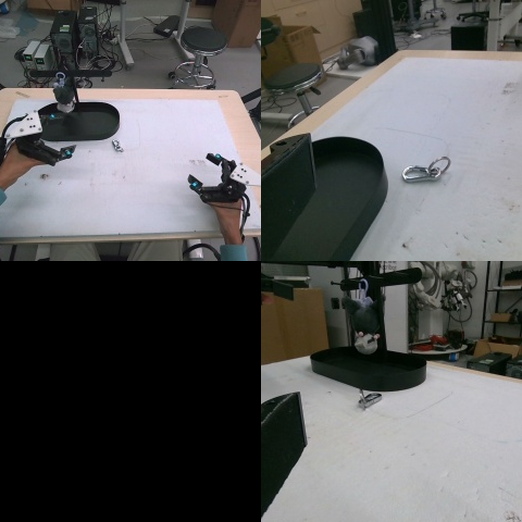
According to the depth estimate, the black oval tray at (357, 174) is 12.4 in from the camera.
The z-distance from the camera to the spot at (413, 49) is 112.2 in.
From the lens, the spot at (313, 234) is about 10.0 in away.
